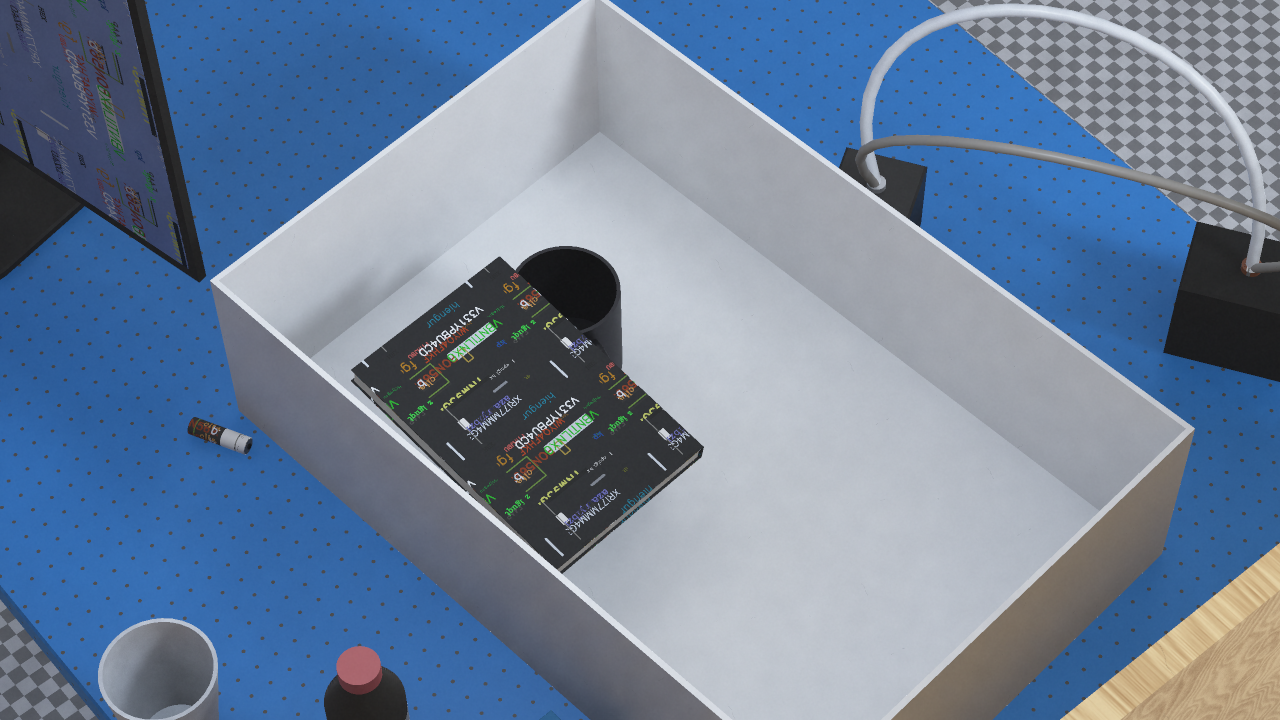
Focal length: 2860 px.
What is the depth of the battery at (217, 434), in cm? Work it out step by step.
Real size ≈ 5.2 cm
Edges: (189, 424), (250, 447)
Apparent size = √((250 - 189)² + (447 - 424)²) = 65 px
Distance = focal length · real size / apparent size = 2860 · 5.2 / 65 = 228.8 cm
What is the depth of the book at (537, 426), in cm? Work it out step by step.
Real size ≈ 22.3 cm
Edges: (420, 316), (632, 514)
Apparent size = √((632 - 420)² + (514 - 316)²) = 290 px
Distance = focal length · real size / apparent size = 2860 · 22.3 / 290 = 219.9 cm
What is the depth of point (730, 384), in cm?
224.9
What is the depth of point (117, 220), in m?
2.241
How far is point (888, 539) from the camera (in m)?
2.165
